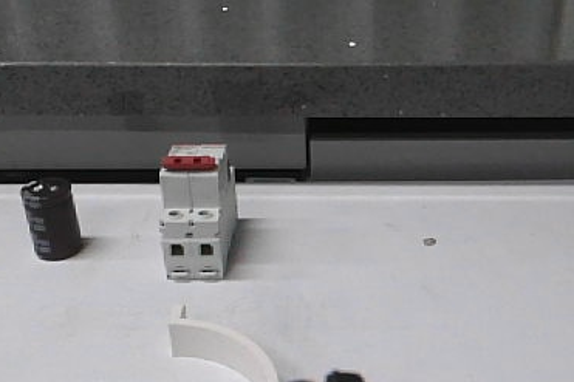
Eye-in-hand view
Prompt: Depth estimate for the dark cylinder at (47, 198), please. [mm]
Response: 469 mm

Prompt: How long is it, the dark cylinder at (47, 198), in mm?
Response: 52 mm

